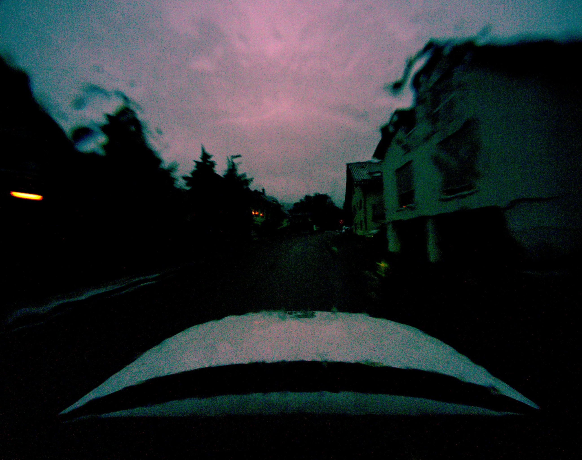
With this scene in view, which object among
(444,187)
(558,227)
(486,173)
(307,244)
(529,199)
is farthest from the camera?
(307,244)

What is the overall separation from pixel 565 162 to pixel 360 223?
22096 millimetres

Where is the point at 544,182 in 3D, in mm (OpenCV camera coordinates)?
(6015, -1109, 5260)

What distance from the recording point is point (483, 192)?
686cm

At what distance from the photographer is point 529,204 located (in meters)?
5.66

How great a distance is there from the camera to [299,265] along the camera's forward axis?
30.6ft

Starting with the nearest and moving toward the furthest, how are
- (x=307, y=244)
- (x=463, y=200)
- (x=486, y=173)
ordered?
(x=486, y=173) < (x=463, y=200) < (x=307, y=244)

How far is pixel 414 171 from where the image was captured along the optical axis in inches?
417

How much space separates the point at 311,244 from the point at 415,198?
12.3 m

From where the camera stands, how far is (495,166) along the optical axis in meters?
6.46

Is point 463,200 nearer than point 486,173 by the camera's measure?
No

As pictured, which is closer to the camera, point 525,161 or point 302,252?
point 525,161

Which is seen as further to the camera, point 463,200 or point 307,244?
point 307,244

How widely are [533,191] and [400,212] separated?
6.60 meters

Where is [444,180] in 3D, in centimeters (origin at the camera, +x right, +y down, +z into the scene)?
(599, -189, 872)

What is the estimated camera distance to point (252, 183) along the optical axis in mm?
23632

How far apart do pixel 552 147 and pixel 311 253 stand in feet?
35.1

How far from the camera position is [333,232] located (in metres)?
34.1

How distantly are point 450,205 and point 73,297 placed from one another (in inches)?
460

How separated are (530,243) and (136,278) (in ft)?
36.3

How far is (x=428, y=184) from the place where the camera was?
31.4ft

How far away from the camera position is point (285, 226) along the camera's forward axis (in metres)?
49.2

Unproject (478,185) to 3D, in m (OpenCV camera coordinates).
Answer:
(5.91, -1.38, 7.02)
